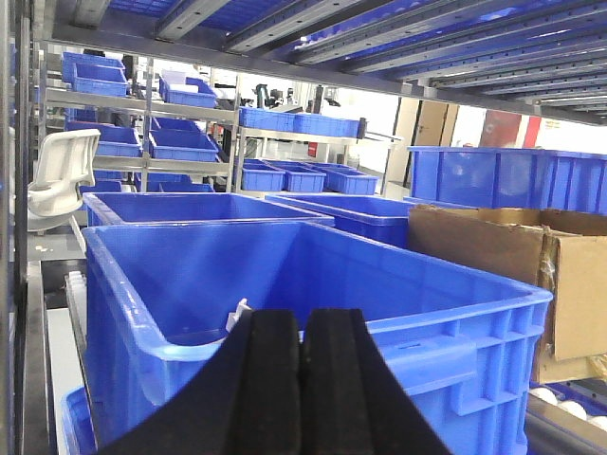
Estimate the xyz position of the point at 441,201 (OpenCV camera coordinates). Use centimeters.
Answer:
(40.9, -1.9, 128.5)

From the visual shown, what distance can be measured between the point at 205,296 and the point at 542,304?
1.416 feet

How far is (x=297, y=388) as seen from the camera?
91mm

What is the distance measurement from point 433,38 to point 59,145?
67.39 inches

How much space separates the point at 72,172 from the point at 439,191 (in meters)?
1.664

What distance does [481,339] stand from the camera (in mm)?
344

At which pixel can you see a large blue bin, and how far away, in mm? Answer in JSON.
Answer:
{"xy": [455, 318], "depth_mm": 316}

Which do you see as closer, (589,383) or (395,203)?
(589,383)

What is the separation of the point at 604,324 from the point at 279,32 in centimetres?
67.5

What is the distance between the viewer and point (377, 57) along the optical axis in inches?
42.91

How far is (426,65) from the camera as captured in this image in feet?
3.882

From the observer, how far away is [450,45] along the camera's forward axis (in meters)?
0.923

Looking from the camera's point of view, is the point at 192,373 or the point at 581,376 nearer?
the point at 192,373

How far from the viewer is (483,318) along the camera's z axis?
34.3 cm

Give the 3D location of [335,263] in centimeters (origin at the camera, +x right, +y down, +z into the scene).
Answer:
(5.8, 7.3, 62.8)

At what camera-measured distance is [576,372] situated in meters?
0.612

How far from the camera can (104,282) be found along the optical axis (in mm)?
391

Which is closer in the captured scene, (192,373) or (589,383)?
(192,373)
